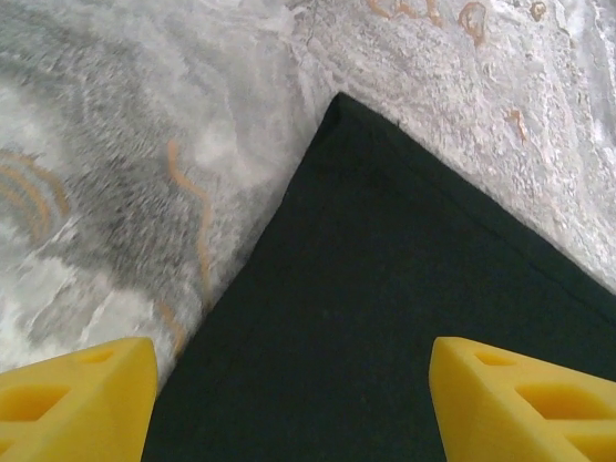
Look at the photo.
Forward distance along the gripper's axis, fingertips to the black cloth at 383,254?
~0.057m.
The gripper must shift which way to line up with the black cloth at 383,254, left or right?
Right.
